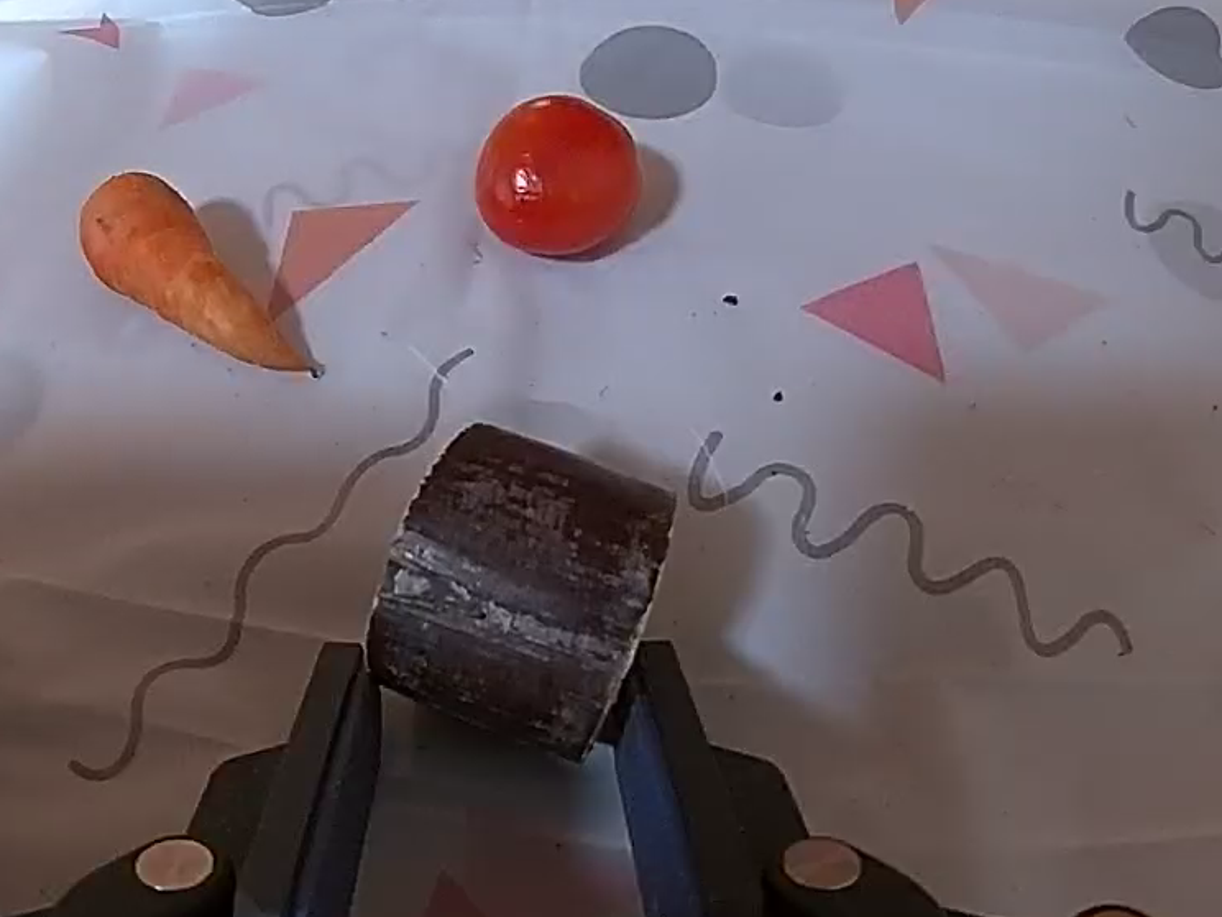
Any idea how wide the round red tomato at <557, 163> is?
roughly 1.1 inches

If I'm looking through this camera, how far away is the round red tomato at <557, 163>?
6.6 inches, roughly.

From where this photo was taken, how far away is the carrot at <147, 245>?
I'd estimate 6.7 inches.

